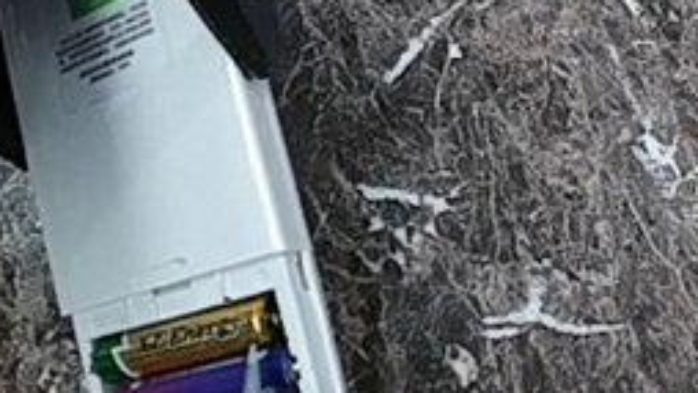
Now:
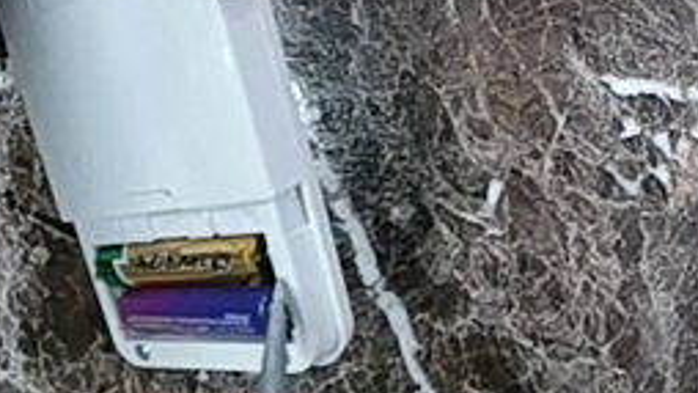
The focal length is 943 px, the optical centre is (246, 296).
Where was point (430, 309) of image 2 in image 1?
hidden
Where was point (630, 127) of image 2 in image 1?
[376, 223]
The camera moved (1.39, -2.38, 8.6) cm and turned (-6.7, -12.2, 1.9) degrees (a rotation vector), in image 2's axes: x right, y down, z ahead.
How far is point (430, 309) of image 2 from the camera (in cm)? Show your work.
In image 1: hidden, so can't triangulate
Depth: about 23.7 cm
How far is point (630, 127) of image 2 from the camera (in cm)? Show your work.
In image 1: (376, 223)
Lens distortion: too large to triangulate
Depth: about 25.2 cm
